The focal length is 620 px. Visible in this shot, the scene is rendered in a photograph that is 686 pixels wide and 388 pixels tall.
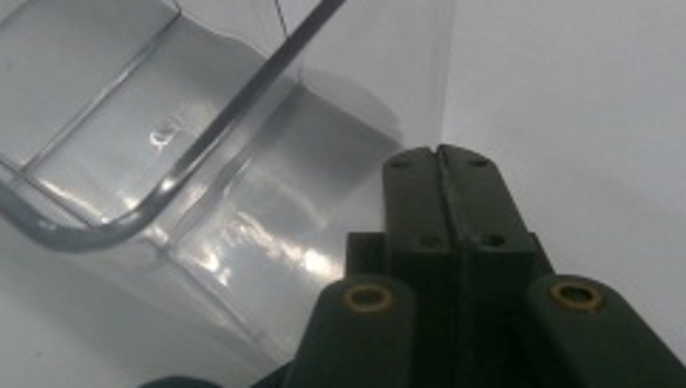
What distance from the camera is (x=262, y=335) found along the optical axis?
0.12 meters

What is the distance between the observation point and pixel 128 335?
0.453 feet

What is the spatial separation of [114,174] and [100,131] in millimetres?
15

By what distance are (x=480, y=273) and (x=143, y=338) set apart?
0.289 feet

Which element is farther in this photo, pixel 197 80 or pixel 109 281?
pixel 197 80

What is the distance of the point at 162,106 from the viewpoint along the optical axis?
163mm

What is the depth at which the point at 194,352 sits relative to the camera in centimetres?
13.5

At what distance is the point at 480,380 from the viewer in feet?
0.26

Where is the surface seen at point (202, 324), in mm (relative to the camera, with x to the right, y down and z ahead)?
(-30, 28, 138)

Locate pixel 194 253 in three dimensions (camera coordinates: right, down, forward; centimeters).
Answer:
(-3.2, 1.3, 13.5)

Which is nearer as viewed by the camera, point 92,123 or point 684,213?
point 684,213

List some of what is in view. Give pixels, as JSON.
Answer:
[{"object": "clear plastic box", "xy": [131, 109]}]

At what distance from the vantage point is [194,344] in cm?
13.6

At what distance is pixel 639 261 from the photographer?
13.1cm

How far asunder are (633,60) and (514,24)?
0.104 feet

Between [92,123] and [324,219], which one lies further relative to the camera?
[92,123]

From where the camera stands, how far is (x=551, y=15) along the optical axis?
0.16 m
